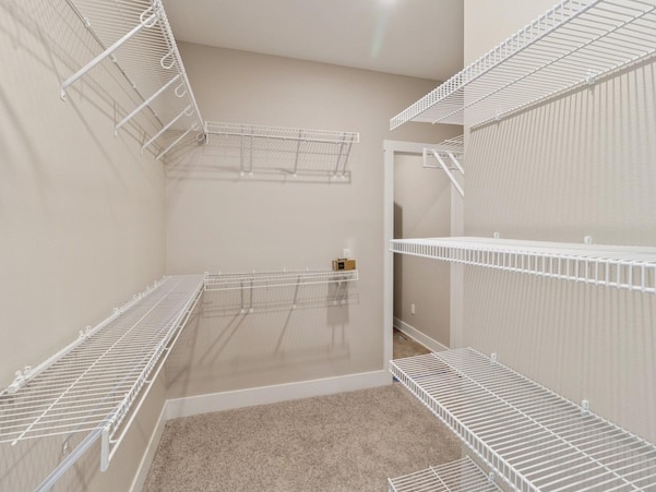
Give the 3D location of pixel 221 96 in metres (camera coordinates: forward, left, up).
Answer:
(2.24, 0.74, 1.03)

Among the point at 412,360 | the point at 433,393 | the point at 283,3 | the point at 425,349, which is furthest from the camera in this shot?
the point at 425,349

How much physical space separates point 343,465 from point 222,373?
1.03 metres

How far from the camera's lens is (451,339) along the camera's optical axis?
9.85 feet

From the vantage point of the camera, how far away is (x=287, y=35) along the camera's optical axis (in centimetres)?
204

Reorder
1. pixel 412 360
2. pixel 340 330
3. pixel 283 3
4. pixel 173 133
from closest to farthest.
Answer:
pixel 412 360, pixel 283 3, pixel 173 133, pixel 340 330

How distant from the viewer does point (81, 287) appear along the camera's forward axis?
1071 mm

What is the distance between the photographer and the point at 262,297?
2.38 meters

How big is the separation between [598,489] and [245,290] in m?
2.02

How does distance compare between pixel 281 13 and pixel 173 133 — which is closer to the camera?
pixel 281 13

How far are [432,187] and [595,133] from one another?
105 inches

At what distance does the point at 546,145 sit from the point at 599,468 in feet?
2.63

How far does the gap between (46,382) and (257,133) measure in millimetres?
1864

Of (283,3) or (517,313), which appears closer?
(517,313)

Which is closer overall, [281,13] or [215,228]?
[281,13]

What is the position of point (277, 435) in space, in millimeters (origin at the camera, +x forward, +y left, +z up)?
(2027, 306, -1167)

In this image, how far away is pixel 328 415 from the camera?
2.24m

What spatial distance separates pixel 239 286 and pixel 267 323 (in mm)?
348

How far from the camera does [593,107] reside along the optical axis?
792 millimetres

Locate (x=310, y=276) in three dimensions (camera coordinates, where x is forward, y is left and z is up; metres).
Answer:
(2.45, 0.13, -0.23)

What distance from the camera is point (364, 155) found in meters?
2.55

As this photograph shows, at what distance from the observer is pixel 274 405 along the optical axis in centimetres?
237

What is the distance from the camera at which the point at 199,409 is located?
7.45 feet
